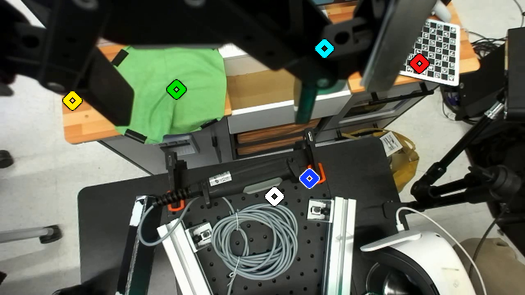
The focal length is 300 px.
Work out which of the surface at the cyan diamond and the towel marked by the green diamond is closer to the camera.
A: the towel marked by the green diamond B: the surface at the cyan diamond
B
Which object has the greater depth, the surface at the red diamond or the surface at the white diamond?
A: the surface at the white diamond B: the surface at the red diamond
B
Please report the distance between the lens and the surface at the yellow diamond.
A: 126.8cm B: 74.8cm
B
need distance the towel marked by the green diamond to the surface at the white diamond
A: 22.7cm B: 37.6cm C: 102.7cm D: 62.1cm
B
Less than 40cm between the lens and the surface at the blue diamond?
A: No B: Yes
A
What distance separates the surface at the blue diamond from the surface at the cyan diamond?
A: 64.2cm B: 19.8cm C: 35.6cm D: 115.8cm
A
